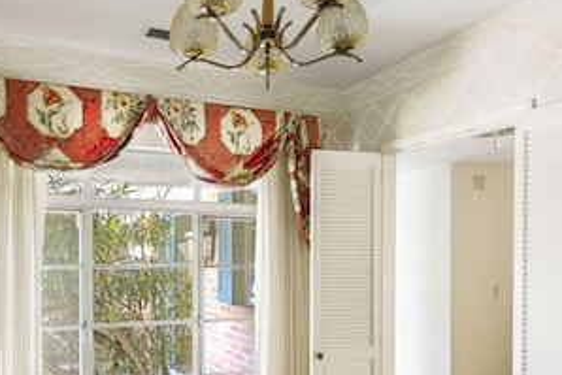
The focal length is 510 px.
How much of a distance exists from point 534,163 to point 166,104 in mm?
1723

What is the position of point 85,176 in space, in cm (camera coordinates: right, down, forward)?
(-106, -6, 265)

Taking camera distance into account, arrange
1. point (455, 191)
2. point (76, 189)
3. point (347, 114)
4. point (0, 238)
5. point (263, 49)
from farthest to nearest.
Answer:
1. point (455, 191)
2. point (347, 114)
3. point (76, 189)
4. point (0, 238)
5. point (263, 49)

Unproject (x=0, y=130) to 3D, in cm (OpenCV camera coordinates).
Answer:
(-131, -26, 227)

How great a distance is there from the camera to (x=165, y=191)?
9.58ft

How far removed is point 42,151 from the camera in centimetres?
235

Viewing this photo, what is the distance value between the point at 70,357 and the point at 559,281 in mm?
2293

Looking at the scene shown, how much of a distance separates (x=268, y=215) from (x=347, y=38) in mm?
1659

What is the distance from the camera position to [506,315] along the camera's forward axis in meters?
5.67

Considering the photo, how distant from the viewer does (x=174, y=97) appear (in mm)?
2838

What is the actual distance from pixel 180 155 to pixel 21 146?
81cm

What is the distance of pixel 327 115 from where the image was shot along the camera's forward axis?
3426 millimetres

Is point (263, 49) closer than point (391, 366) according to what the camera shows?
Yes

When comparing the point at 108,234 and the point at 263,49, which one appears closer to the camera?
the point at 263,49

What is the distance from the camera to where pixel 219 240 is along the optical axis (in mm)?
3083

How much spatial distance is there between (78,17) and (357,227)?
1.80 m

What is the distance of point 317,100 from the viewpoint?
338cm

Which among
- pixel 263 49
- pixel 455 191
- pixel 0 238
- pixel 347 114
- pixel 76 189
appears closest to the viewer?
pixel 263 49

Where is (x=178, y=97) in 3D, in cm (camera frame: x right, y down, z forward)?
(-59, -48, 286)

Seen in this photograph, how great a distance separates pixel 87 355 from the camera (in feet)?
8.26

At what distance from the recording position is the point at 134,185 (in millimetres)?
2828

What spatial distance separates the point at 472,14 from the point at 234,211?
153 centimetres

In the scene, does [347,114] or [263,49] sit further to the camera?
[347,114]
